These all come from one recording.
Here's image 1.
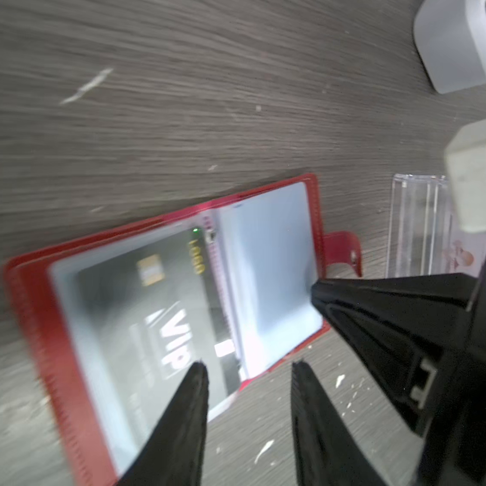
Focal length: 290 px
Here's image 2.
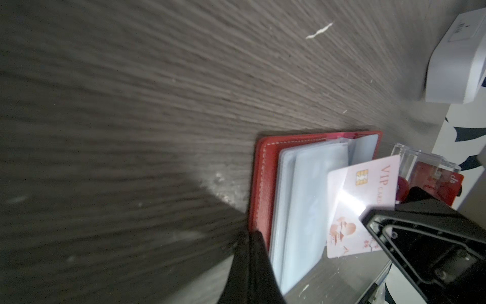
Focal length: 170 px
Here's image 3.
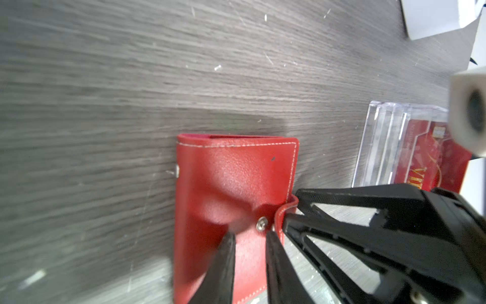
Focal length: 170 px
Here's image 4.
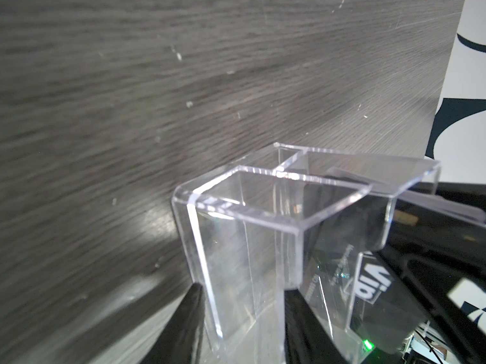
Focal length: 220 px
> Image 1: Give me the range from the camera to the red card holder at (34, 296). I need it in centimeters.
10.5 centimeters.
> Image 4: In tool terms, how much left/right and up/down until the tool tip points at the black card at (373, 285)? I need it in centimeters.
Right: 6.1 centimeters; up: 0.5 centimeters.
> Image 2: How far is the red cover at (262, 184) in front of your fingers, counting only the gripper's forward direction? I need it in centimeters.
0.6 centimeters.
